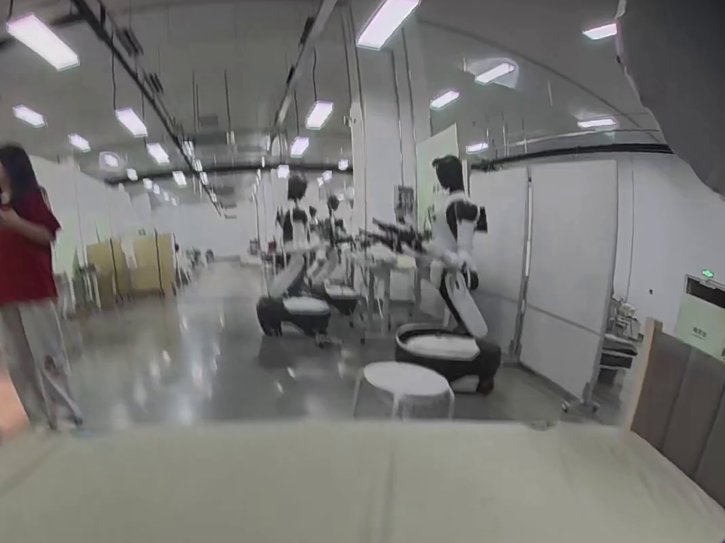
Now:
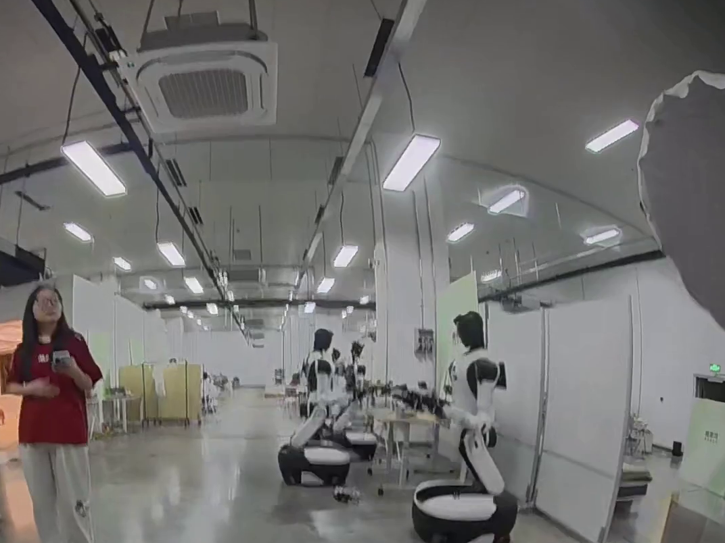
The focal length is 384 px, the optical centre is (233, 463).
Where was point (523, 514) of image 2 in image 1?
[506, 366]
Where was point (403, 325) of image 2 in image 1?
[382, 183]
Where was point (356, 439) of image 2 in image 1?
[335, 294]
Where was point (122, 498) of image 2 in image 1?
[102, 367]
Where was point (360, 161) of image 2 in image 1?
[332, 20]
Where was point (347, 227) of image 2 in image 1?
[320, 86]
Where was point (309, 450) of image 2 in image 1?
[288, 300]
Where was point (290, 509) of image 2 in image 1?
[272, 357]
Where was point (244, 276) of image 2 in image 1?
[211, 140]
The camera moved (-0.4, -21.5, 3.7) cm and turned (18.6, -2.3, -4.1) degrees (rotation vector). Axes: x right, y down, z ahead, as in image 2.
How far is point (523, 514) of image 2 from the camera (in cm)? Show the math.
Same point in image 1: (506, 366)
Lens distortion: too large to triangulate
Depth by eye ≈ 266.6 cm
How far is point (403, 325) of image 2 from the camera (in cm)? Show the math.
Same point in image 1: (382, 183)
Lens distortion: too large to triangulate
Depth by eye ≈ 510.3 cm
